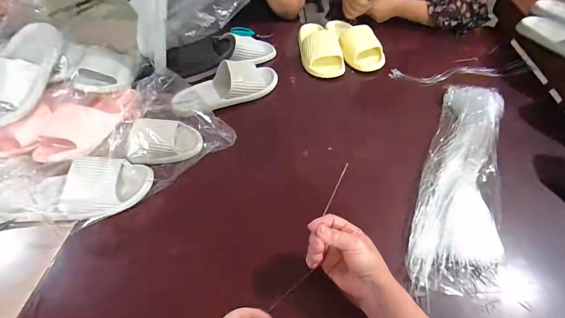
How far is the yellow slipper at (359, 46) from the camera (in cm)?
83.3
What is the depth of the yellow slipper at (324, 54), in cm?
82.3
